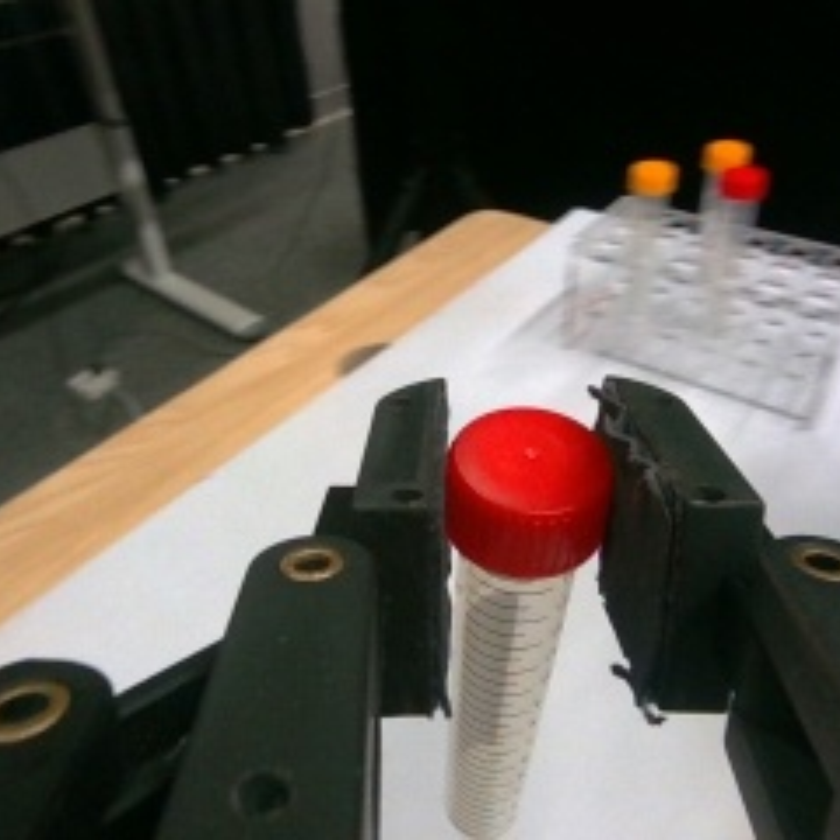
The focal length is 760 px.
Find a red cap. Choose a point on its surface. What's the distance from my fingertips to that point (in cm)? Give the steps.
Where the fingertips would meet: at (516, 471), depth ≈ 11.4 cm
Red cap: at (526, 460), depth ≈ 9.1 cm
Forward = object depth − fingertip depth = 9.1 − 11.4 = -2.3 cm
Right of the fingertips ≈ -0.1 cm
Down from the fingertips ≈ -0.3 cm
Total distance = √(forward² + right² + down²) = √((-2.3)² + (-0.1)² + (-0.3)²) = 2.3 cm
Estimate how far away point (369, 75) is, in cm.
141.1
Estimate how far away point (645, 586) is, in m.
0.081
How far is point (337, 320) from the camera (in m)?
0.561
